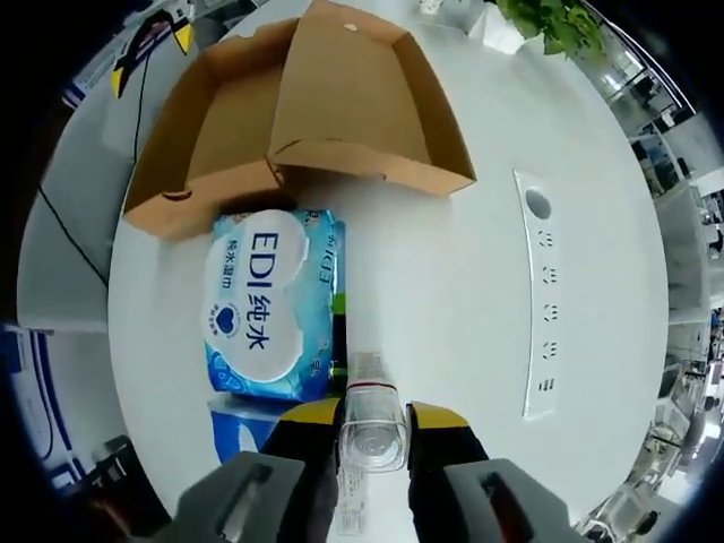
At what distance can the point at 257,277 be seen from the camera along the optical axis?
0.14m

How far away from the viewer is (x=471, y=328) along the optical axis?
0.681ft

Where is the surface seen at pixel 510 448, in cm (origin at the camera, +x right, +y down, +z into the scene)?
(16.1, 18.4, 20.1)

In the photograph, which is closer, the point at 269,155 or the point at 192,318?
the point at 269,155

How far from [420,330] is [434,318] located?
17 mm

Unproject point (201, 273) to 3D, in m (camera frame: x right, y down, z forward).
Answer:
(-0.173, -0.018, 0.195)

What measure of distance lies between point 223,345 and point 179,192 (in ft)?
0.39

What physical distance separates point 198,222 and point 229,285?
0.314 feet

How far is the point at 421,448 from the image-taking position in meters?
0.07

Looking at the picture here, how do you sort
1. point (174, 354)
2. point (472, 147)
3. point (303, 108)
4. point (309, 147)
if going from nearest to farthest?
point (309, 147) → point (303, 108) → point (174, 354) → point (472, 147)

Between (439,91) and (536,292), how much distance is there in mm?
241

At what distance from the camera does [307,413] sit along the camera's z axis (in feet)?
0.28

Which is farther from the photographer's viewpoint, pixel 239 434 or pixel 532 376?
pixel 532 376

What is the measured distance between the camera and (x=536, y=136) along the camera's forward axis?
234mm

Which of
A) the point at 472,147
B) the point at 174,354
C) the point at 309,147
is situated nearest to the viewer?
the point at 309,147

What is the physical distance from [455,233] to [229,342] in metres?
0.21

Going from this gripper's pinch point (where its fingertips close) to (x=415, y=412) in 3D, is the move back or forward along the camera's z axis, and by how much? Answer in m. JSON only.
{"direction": "back", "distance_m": 0.035}

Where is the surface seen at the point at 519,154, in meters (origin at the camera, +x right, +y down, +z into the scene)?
(0.188, -0.177, 0.228)

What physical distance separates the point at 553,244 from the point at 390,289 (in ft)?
0.68

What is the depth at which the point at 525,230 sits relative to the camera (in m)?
0.22

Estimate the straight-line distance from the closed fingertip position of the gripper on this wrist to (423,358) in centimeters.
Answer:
8.2

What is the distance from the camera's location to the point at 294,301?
5.49 inches

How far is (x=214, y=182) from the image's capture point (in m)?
0.12

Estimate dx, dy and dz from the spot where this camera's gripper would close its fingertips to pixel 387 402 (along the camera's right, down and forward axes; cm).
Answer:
(-0.5, -0.6, -2.9)

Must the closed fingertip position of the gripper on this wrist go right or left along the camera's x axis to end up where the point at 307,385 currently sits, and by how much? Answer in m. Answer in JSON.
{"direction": "left", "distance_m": 0.057}

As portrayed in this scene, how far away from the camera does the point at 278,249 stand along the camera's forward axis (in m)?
0.14
